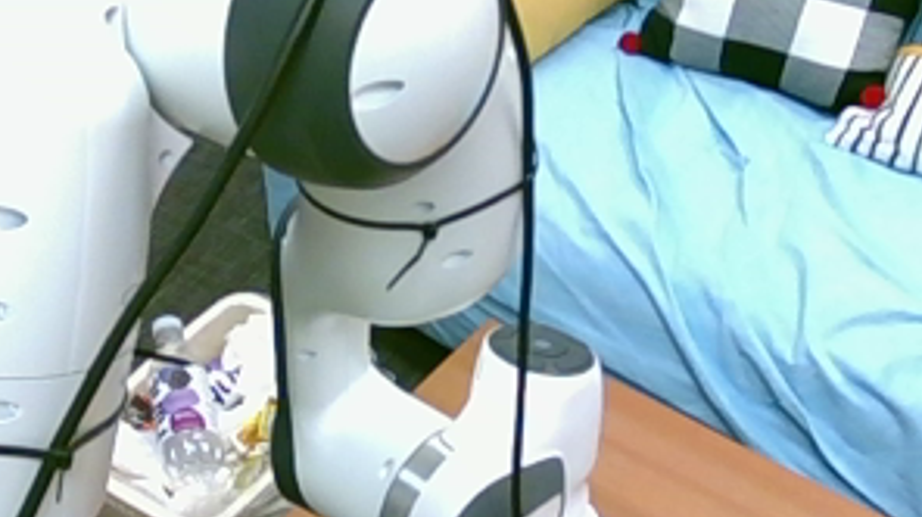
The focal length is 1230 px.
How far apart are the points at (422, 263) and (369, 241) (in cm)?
2.6
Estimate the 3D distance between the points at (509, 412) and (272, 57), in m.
0.39
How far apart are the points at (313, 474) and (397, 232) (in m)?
0.26
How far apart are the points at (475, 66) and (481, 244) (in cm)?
15.8
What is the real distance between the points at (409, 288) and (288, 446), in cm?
22.9
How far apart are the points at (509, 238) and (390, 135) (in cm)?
17.6
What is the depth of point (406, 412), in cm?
77.2
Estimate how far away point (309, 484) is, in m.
0.78
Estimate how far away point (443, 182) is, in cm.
53.8
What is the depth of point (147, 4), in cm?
42.4
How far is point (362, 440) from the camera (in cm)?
76.0
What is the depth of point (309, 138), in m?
0.40
